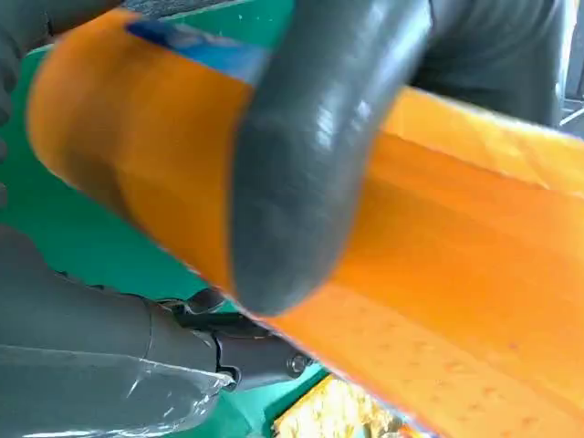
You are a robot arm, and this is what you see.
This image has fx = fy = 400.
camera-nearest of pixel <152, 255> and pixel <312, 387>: pixel <152, 255>
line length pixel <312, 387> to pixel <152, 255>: 24 centimeters
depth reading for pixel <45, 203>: 19 centimeters
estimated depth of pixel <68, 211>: 20 centimeters
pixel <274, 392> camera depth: 36 centimeters
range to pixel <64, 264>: 21 centimeters
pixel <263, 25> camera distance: 23 centimeters
